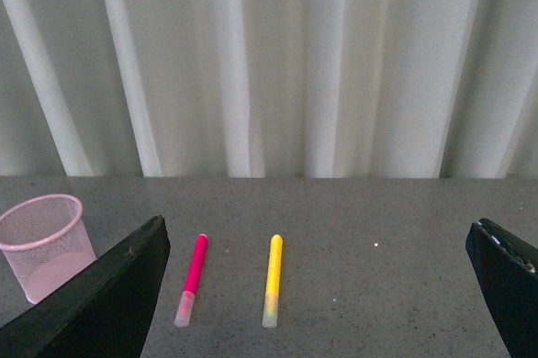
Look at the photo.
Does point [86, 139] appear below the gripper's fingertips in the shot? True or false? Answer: False.
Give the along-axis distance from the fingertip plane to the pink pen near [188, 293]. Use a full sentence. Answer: The approach-axis offset between the TCP and the pink pen near [188, 293] is 20.4 cm.
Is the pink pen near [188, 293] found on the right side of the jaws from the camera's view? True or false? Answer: false
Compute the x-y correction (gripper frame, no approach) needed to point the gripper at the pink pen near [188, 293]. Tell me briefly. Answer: You'd move 11.7 cm to the left and 28.9 cm down.
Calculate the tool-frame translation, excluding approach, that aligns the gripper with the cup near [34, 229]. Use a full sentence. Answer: Move the gripper 30.0 cm to the left and 22.8 cm down.
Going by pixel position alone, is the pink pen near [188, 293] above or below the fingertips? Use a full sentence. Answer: In the picture, the pink pen near [188, 293] is below the fingertips.
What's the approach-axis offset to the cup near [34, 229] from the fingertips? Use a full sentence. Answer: Moving straight along its axis, the tool tip reaches the level of the cup near [34, 229] after 24.2 cm.
